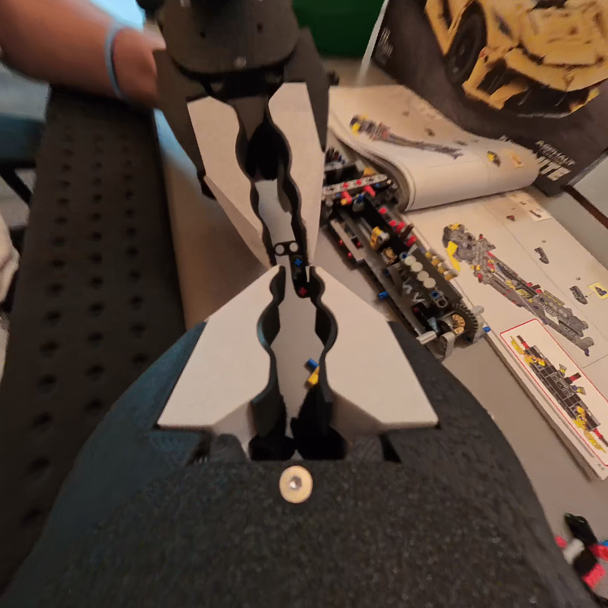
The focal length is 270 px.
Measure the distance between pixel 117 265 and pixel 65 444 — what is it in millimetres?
115

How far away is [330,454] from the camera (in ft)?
0.579

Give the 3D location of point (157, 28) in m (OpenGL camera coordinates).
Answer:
(-0.237, 0.445, -0.423)

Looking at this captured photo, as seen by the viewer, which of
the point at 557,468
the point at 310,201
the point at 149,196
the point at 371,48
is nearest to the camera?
the point at 310,201

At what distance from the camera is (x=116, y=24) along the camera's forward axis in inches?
9.04

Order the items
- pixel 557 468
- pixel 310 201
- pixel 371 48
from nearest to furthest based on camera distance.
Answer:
pixel 310 201
pixel 557 468
pixel 371 48

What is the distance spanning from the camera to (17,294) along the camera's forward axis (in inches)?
6.90

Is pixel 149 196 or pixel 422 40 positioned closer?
pixel 149 196

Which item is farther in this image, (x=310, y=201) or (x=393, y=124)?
(x=393, y=124)

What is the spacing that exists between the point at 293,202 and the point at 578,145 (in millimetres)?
380

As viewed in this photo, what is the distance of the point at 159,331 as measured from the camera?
0.179 metres

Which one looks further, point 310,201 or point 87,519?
point 310,201

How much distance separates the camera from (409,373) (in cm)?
7.7

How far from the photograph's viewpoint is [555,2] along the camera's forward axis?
28.2 cm

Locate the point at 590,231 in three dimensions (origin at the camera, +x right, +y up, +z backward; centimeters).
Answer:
(34.7, 8.8, -33.1)

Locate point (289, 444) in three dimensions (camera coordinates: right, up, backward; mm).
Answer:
(-10, -90, -176)

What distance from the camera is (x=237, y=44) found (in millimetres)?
143

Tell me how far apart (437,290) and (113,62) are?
1.141ft

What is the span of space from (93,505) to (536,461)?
0.256 metres

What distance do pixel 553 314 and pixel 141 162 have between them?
412 mm

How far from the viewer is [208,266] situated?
231mm

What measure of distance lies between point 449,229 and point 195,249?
25.8 centimetres

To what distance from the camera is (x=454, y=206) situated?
1.020 feet
